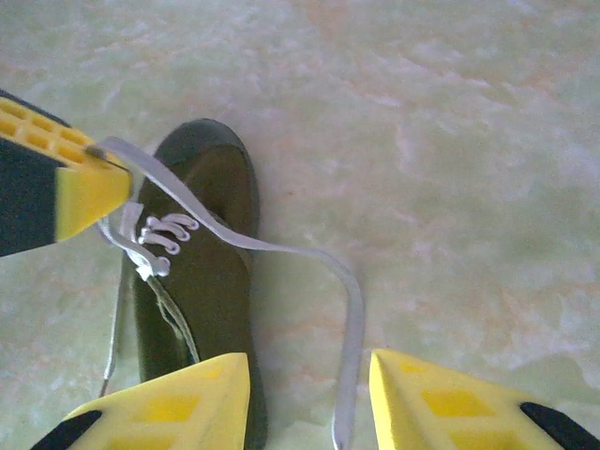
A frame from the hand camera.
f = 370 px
Along the tool axis, the shoe seen at column 211, row 253 sits beyond the tool tip by 13.4 centimetres.
Compared with the fingertips, the shoe seen at column 211, row 253 sits off to the side by 6.0 centimetres to the left.
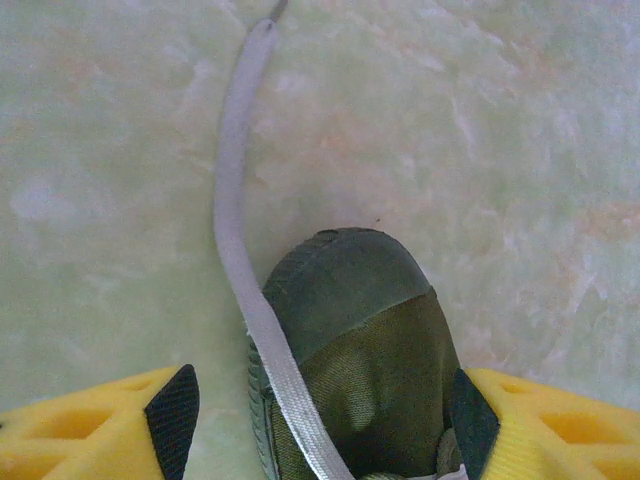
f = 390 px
Along the tool axis, the toe cap seen at column 345, row 290 sits beyond the tool tip by 5.8 centimetres.
Compared with the fingertips, the toe cap seen at column 345, row 290 sits off to the side by 0.8 centimetres to the right.
